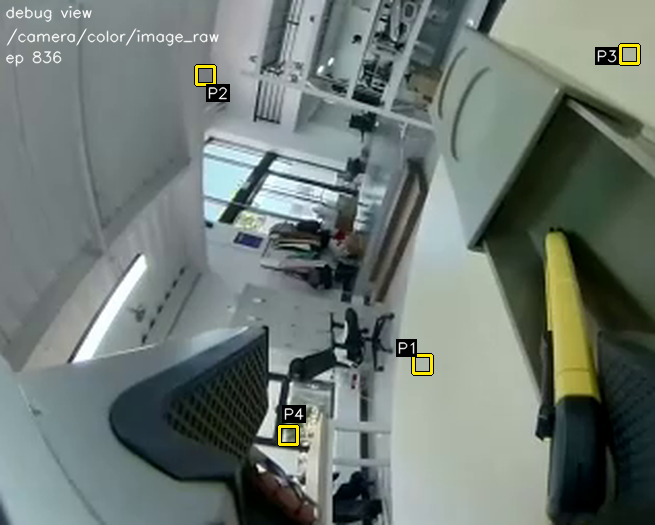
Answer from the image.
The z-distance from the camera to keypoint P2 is 301.8cm.
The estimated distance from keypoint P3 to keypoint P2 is 377.8cm.
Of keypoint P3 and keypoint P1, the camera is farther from keypoint P1.
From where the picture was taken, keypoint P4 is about 384.3cm away.
